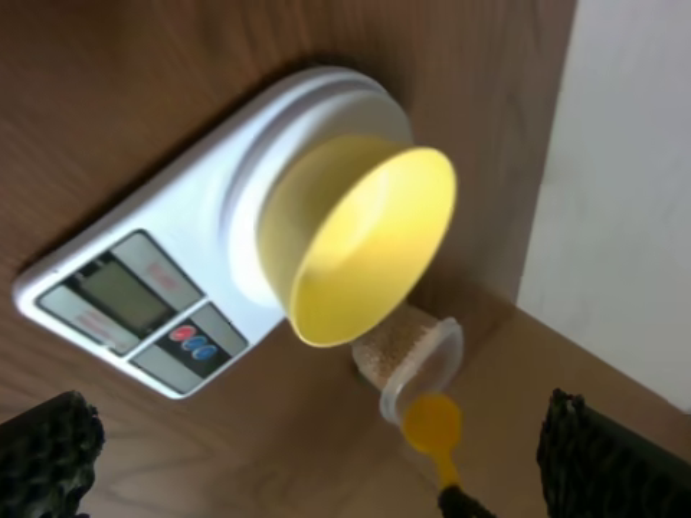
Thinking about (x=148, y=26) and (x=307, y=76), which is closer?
(x=148, y=26)

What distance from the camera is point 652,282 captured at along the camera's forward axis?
65.5 centimetres

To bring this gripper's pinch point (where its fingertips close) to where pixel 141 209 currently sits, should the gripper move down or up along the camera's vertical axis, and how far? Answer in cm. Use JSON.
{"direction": "up", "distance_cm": 5.6}

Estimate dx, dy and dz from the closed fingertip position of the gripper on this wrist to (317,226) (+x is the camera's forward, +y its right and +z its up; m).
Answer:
(0.100, -0.007, 0.047)

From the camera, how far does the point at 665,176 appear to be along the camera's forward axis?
0.513 m

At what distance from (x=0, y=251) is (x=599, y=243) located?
69.8 cm

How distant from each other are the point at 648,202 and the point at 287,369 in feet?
1.501

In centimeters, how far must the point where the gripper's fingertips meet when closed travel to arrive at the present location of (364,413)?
61.7

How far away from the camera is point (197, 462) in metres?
0.403

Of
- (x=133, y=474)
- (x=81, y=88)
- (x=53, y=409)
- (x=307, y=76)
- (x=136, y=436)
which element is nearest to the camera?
(x=53, y=409)

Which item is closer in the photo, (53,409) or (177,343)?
(53,409)

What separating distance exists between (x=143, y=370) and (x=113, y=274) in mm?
80

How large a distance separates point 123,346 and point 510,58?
1.253ft

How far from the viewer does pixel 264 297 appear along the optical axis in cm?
27.5

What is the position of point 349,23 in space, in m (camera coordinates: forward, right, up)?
(0.256, 0.002, 0.129)

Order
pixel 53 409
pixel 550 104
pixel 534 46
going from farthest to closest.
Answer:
pixel 550 104
pixel 534 46
pixel 53 409

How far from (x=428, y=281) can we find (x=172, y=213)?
15.76 inches

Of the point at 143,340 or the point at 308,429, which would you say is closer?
the point at 143,340

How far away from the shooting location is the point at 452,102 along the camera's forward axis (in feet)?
1.255

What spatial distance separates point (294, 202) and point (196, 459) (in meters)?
0.294

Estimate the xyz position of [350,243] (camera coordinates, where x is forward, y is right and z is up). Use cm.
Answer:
(29.8, 0.3, 1.0)

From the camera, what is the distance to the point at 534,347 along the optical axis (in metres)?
0.957

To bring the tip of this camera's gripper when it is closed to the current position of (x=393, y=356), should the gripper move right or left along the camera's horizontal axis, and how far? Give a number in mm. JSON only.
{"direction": "right", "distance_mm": 51}

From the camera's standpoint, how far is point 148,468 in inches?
13.90

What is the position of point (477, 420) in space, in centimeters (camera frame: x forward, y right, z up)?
(87.8, 24.4, -30.1)

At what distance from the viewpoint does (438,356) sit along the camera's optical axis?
530 mm

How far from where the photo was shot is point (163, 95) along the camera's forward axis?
0.202 m
